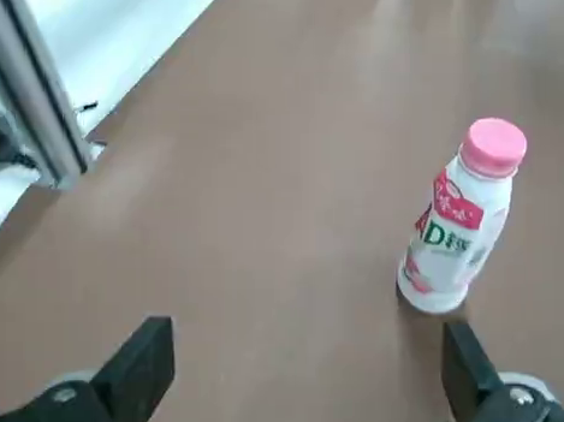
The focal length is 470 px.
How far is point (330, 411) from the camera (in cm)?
37.3
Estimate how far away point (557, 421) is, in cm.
9.3
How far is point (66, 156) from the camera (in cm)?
47.5
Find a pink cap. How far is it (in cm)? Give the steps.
Location: (496, 144)
Edge pixels: (465, 134), (520, 161)
Apparent size = sqrt((520 - 465)**2 + (161 - 134)**2) = 61 px
Real size ~ 3.9 cm
Distance from the camera = focal length * real size / apparent size = 470 * 3.9 / 61 = 30.0 cm
